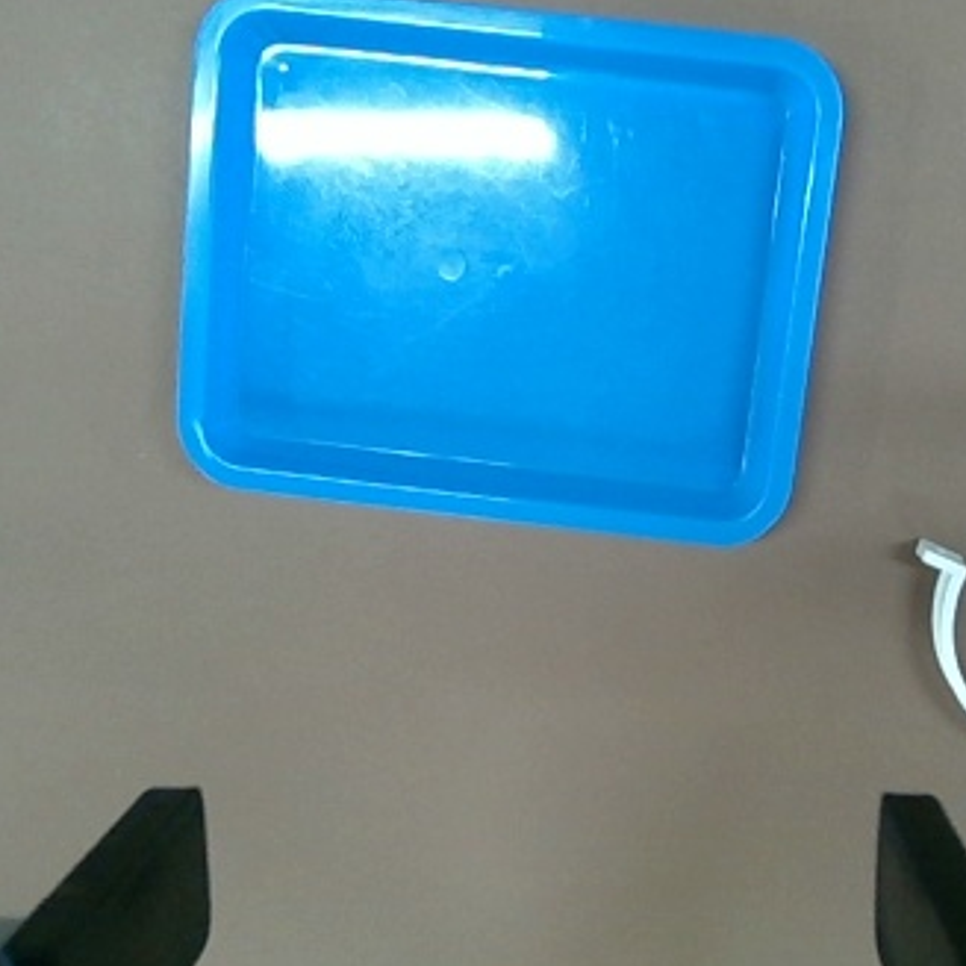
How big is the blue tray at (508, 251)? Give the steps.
Actual size ≈ 33.0 cm
Edges: (186, 228), (816, 298)
Size in the image = √((816 - 186)² + (298 - 228)²) = 634 px
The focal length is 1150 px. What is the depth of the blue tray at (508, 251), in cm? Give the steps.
Depth = focal length × actual size / size in the image = 1150 × 33.0 / 634 = 59.9 cm
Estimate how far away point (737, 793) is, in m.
0.67
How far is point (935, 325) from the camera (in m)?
0.62
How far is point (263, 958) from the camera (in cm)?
69.6
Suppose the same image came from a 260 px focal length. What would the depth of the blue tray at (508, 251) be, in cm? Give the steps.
Depth = focal length × actual size / size in the image = 260 × 33.0 / 634 = 13.5 cm
